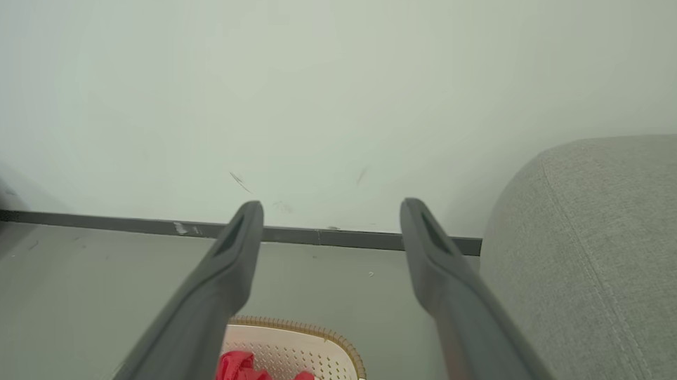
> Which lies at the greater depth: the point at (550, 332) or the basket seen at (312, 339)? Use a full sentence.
When the point at (550, 332) and the basket seen at (312, 339) are compared by camera distance, the farther is the basket seen at (312, 339).
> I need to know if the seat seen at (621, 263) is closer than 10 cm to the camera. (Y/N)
N
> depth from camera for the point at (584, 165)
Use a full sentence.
The camera sees the point at (584, 165) at a depth of 34.0 cm.
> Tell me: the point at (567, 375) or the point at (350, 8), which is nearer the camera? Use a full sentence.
Weighing the point at (567, 375) against the point at (350, 8) for camera distance, the nearer is the point at (567, 375).
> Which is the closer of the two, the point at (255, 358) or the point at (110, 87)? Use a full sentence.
Between the point at (255, 358) and the point at (110, 87), the one that comes first in depth is the point at (255, 358).
